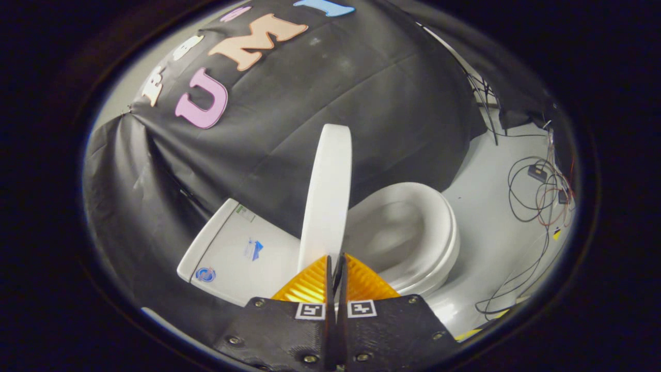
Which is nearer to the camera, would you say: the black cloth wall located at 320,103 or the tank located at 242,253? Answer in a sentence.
Of the black cloth wall located at 320,103 and the tank located at 242,253, nearest the camera position is the tank.
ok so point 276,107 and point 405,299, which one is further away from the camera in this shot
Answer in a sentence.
From the camera's viewpoint, the farther of point 276,107 and point 405,299 is point 276,107.
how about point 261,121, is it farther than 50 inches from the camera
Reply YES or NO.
NO
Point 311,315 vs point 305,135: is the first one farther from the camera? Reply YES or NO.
NO
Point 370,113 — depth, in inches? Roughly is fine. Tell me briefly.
Point 370,113 is at a depth of 23 inches.
